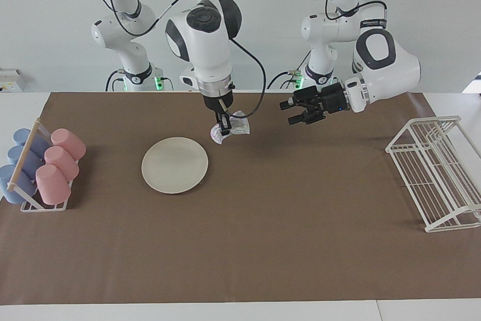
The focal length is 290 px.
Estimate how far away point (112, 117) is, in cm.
115.5
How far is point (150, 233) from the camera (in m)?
0.89
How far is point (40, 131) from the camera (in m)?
0.93
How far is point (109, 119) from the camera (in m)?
1.15
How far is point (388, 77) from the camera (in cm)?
70.2
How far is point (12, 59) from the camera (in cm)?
179.0
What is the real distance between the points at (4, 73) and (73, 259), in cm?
161.0
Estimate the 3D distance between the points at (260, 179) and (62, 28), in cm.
146.0
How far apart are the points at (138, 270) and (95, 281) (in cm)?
11.8
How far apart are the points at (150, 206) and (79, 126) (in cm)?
46.3
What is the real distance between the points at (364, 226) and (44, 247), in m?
0.96
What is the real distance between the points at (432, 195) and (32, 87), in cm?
230.1
